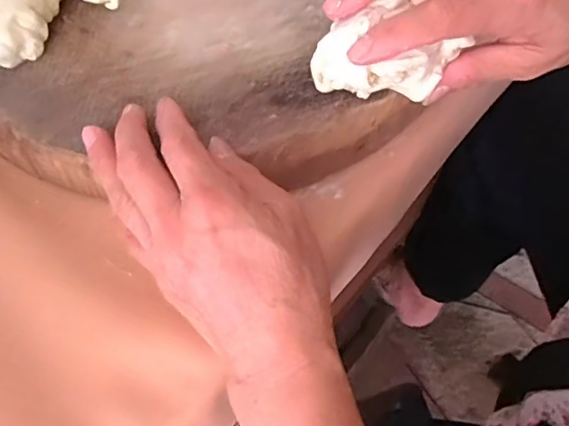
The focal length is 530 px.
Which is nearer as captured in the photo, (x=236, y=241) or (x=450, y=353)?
(x=236, y=241)

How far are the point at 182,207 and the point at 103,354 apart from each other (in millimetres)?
89

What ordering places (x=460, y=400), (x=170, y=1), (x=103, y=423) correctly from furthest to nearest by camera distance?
(x=460, y=400) → (x=170, y=1) → (x=103, y=423)

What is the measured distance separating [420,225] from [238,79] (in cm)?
42.3

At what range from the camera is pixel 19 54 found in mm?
302

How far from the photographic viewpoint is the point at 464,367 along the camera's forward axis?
0.945m

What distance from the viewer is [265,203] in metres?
0.231

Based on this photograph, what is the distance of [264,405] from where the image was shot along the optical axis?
0.220 metres

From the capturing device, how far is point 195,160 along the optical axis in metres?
0.239

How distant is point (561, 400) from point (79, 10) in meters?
0.367

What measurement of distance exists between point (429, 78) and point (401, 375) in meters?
0.772

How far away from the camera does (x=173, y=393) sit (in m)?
0.253

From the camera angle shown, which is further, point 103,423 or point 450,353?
point 450,353

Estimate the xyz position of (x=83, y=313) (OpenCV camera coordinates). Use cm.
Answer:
(-10.1, 5.1, 26.8)

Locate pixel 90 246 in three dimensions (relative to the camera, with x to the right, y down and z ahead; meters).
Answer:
(-0.106, 0.018, 0.290)

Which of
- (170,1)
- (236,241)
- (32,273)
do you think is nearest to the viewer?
(236,241)

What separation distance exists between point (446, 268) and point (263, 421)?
51.4 cm

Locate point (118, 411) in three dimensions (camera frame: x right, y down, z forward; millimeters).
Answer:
(-78, 93, 248)

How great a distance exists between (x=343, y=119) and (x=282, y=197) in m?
0.070

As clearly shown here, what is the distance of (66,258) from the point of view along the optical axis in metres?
0.286

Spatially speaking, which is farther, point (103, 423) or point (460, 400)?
point (460, 400)

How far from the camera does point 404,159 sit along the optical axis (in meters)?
0.327

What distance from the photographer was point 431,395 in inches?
36.38
